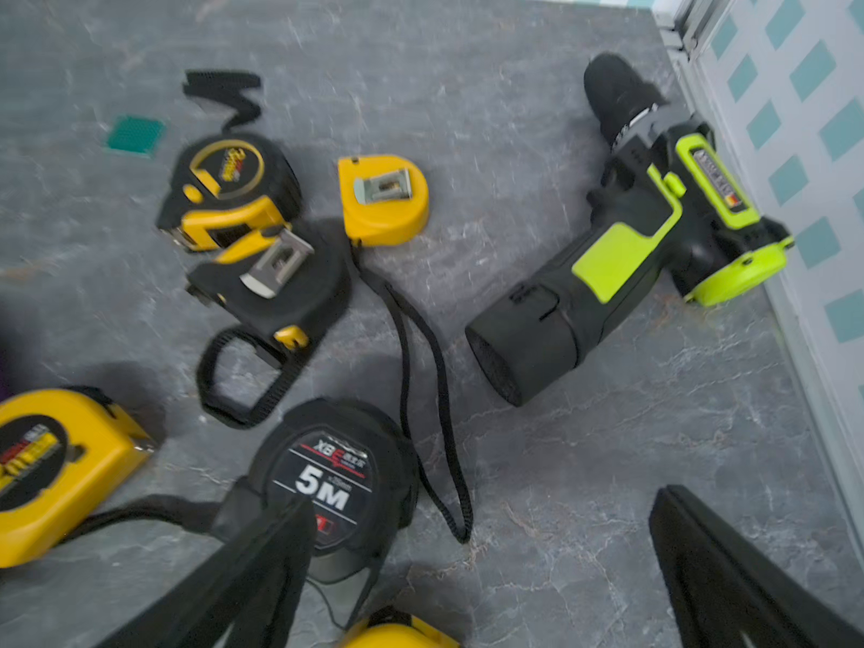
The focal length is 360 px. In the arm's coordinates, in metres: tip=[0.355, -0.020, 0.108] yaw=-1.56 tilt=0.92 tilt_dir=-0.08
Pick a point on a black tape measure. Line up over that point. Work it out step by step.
Black tape measure: at (233, 194)
Where the gripper would land: (462, 512)
Gap right in the image ≈ -0.133 m
Gap up in the image ≈ 0.144 m
Image right, in the arm's axes = (cos(yaw), sin(yaw)) = (cos(-1.56), sin(-1.56)) = (0.011, -1.000)
Image up, in the arm's axes = (-sin(yaw), cos(yaw)) = (1.000, 0.011)
Move = gap right × image right + gap up × image up = -0.133 × (0.011, -1.000) + 0.144 × (1.000, 0.011) = (0.143, 0.135) m
New position = tip + move = (0.355, -0.020) + (0.143, 0.135) = (0.498, 0.115) m
Length of the move = √(0.143² + 0.135²) = 0.197 m
Lined up to begin with (within 0.02 m)? 0.197 ≥ 0.02, so no
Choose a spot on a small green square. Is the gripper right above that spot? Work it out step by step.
Small green square: at (136, 133)
Where the gripper would land: (462, 512)
Gap right in the image ≈ -0.233 m
Gap up in the image ≈ 0.215 m
Image right, in the arm's axes = (cos(yaw), sin(yaw)) = (cos(-1.56), sin(-1.56)) = (0.011, -1.000)
Image up, in the arm's axes = (-sin(yaw), cos(yaw)) = (1.000, 0.011)
Move = gap right × image right + gap up × image up = -0.233 × (0.011, -1.000) + 0.215 × (1.000, 0.011) = (0.212, 0.235) m
New position = tip + move = (0.355, -0.020) + (0.212, 0.235) = (0.567, 0.215) m
Length of the move = √(0.212² + 0.235²) = 0.316 m
Lined up (within 0.02 m)? 0.316 ≥ 0.02, so no
